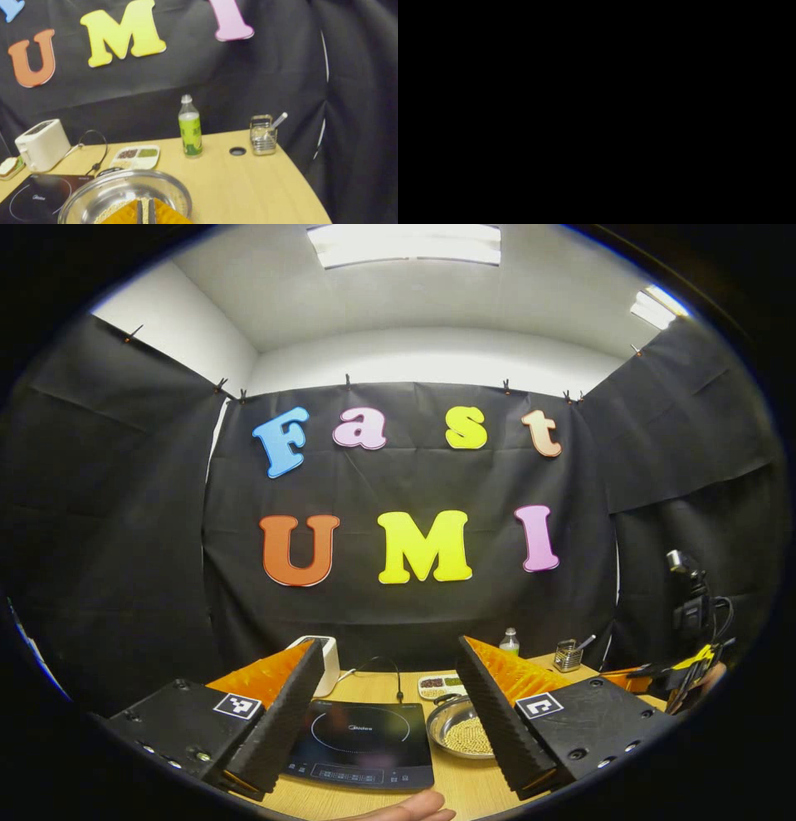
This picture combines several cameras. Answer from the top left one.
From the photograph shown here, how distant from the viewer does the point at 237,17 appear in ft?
2.492

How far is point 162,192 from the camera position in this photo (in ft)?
1.322

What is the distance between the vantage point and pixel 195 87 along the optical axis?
2.760 ft

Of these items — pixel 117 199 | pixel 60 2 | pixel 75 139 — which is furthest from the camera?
pixel 75 139

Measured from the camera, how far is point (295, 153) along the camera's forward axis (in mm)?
992

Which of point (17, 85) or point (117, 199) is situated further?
point (17, 85)

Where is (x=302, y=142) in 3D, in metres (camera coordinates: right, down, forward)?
(0.589, 0.171, 0.974)

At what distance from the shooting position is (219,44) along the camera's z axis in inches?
31.29

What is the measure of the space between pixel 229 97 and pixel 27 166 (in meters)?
0.889

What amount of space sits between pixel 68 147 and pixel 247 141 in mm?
738

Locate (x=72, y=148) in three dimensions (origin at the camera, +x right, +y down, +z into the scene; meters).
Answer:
(-0.554, 0.182, 0.729)

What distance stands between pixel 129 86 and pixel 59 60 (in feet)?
1.209

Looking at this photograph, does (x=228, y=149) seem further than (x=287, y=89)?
No

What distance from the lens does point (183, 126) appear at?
58.6 cm

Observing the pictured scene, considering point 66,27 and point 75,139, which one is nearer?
point 66,27

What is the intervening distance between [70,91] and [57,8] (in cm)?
47.0

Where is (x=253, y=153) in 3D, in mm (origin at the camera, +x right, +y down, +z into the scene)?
(180, 141, 602)

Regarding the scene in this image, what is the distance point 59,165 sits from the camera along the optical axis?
23.34 inches

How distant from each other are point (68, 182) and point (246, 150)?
56.0 cm

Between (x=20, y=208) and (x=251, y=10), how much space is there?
113.4cm

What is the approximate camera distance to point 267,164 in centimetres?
54.6

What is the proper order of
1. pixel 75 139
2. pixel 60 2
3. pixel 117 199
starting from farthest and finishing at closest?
1. pixel 75 139
2. pixel 60 2
3. pixel 117 199

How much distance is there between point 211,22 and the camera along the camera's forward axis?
76.3 centimetres
